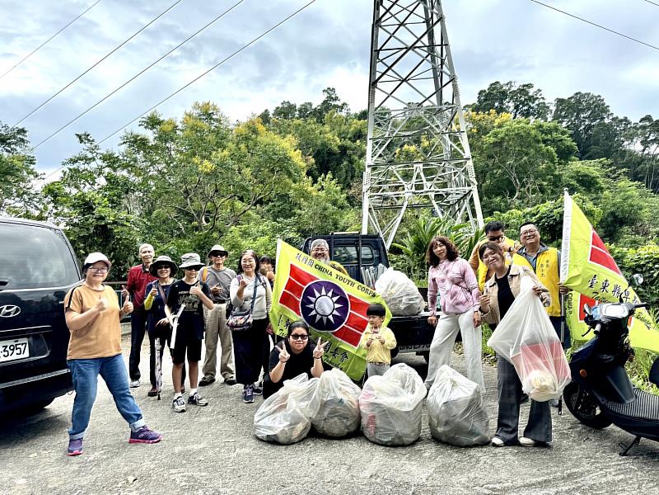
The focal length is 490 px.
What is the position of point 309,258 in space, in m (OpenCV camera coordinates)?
(-0.21, 0.12, 5.14)

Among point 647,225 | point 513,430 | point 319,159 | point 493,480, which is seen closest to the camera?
point 493,480

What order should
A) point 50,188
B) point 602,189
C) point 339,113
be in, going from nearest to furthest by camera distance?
point 50,188 → point 602,189 → point 339,113

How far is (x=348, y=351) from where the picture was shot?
495 centimetres

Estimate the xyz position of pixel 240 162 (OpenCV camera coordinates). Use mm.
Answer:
(-2922, -2787, 16109)

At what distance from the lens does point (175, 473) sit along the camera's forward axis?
3.40 m

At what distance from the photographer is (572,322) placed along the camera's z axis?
4.22 m

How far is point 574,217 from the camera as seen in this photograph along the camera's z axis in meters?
4.03

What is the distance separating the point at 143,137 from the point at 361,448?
1424 cm

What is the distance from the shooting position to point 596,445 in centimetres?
371

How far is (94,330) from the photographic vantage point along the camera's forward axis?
3.75 m

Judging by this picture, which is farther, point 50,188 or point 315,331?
point 50,188

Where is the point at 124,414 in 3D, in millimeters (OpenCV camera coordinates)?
(-1646, 1342, 3963)

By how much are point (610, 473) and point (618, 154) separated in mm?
49378

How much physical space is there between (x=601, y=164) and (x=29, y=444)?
1501 inches

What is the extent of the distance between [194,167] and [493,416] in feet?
41.7

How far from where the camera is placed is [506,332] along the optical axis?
12.1 ft

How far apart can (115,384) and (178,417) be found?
1.03m

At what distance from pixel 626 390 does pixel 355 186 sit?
2698 centimetres

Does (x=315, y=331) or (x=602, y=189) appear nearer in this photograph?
(x=315, y=331)

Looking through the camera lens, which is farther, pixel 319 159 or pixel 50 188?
pixel 319 159

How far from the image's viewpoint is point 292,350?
4539 millimetres

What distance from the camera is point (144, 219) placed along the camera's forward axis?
1513 cm
